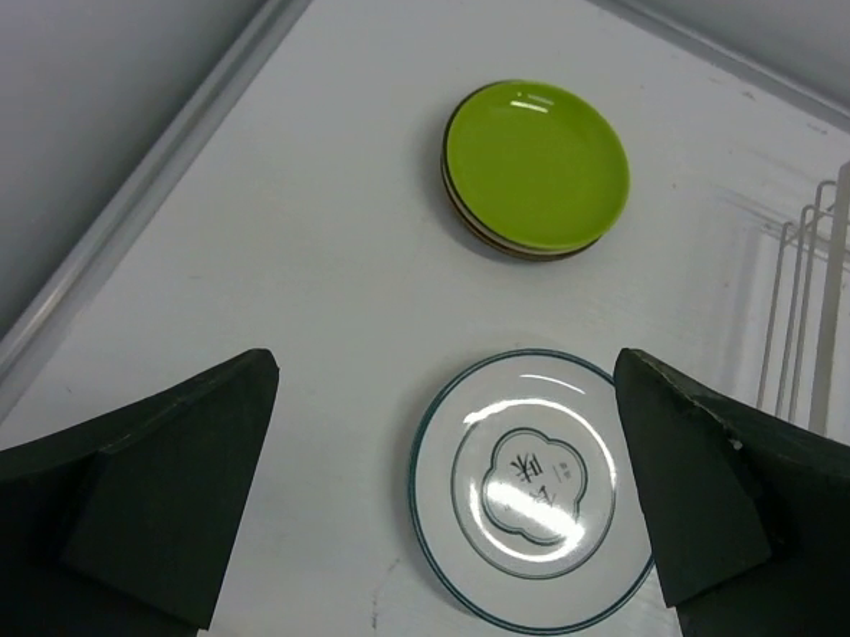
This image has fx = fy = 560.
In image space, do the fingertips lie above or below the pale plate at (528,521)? above
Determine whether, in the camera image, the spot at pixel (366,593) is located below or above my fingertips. below
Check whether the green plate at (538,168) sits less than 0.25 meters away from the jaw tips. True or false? false
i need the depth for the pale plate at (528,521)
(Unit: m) 0.380 meters
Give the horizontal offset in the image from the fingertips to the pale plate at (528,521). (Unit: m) right by 0.050 meters
